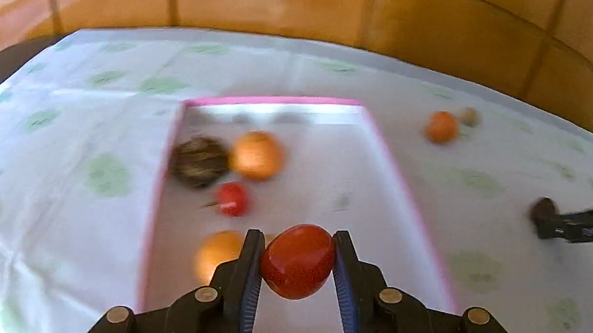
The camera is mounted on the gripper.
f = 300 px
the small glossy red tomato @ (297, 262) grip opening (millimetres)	25
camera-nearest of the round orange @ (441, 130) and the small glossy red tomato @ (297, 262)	small glossy red tomato
